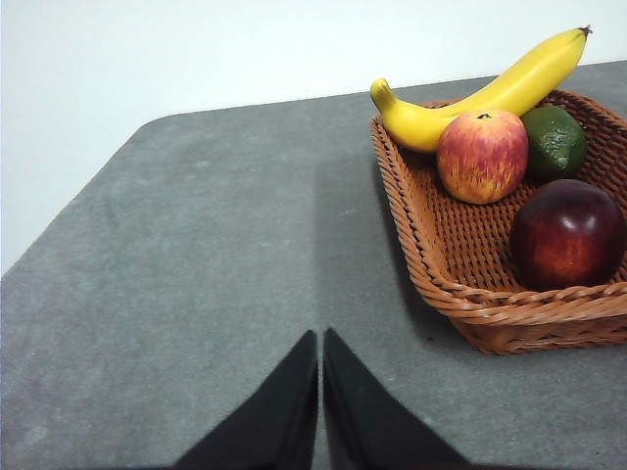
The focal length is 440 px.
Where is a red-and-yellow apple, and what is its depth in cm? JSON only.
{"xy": [482, 156], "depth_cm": 33.2}
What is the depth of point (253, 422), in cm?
7.8
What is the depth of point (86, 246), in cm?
40.2
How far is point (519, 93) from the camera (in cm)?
38.2
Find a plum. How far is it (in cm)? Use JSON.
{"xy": [567, 234], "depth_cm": 24.6}
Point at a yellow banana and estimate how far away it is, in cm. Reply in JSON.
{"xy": [480, 93], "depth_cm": 39.8}
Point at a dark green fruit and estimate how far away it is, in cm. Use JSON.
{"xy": [555, 140], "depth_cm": 35.1}
